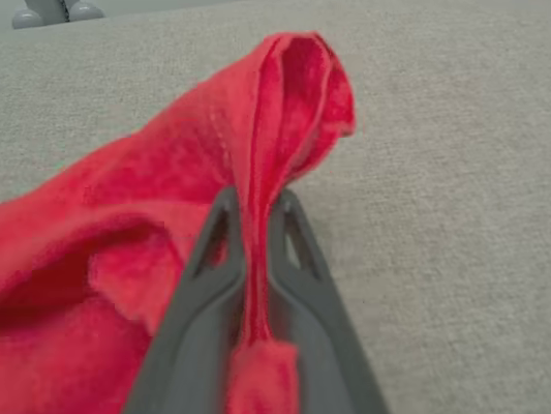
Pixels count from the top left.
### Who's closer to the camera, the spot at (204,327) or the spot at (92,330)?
The spot at (204,327)

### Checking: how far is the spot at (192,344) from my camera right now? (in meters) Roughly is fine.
0.07 m

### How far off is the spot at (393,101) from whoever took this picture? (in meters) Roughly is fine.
0.24 m

